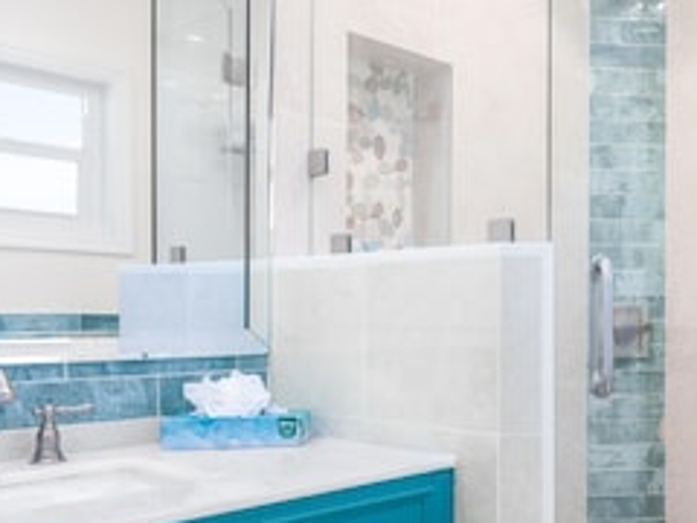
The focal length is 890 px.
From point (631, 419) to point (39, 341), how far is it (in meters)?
1.46

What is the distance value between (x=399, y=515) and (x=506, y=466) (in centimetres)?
19

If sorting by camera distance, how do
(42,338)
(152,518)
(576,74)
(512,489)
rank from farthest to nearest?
(576,74) > (42,338) > (512,489) > (152,518)

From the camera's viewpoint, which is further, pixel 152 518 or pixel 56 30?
pixel 56 30

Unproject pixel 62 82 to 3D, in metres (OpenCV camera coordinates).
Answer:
(-0.48, -0.31, 1.79)

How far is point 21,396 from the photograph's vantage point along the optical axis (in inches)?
68.4

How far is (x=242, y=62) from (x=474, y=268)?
800 millimetres

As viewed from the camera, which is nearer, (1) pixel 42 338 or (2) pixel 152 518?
(2) pixel 152 518

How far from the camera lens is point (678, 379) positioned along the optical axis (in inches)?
94.6

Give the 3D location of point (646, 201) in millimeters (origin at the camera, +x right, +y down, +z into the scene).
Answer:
(825, -170, 2387)

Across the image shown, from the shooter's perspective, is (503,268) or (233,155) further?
(233,155)

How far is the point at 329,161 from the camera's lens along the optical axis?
79.6 inches

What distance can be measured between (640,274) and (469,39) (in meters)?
0.82

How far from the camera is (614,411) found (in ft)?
7.59

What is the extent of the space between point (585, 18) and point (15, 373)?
1487 mm

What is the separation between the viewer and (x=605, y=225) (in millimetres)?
2280

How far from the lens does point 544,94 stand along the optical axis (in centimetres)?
196

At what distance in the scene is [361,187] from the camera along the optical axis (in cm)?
195

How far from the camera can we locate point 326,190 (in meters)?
2.00

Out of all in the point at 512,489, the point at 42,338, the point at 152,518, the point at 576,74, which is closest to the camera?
the point at 152,518

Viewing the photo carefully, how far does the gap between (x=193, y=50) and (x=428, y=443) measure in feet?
3.07

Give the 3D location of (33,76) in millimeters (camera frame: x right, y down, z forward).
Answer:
(-521, -313, 1772)

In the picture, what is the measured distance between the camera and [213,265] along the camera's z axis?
6.51ft
